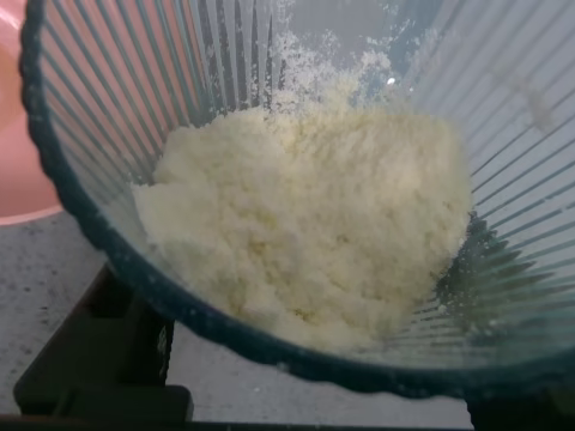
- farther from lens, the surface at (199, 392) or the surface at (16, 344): the surface at (199, 392)
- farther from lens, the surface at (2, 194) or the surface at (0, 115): the surface at (0, 115)
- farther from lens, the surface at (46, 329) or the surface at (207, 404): the surface at (207, 404)
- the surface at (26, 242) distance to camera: 20.7 cm
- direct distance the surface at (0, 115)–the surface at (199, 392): 21.2 cm
